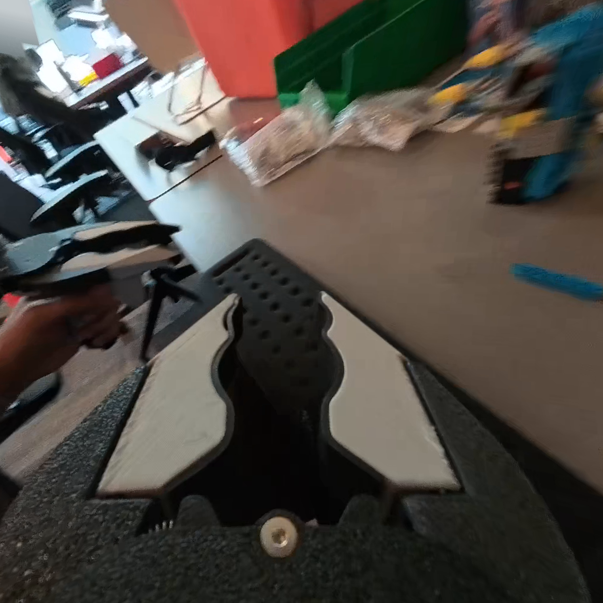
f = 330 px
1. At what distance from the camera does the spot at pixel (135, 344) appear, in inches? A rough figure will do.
About 59 inches.
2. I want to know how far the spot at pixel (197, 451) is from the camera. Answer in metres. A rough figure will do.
The camera is 0.07 metres from the spot at pixel (197, 451).
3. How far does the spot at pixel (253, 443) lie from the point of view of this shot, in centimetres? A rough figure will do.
About 22 centimetres from the camera.
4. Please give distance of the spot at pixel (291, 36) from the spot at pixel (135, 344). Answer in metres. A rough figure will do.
That's roughly 1.34 metres.
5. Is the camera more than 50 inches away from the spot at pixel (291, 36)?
No.
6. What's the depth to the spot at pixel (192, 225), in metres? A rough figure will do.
Close to 0.52 metres.
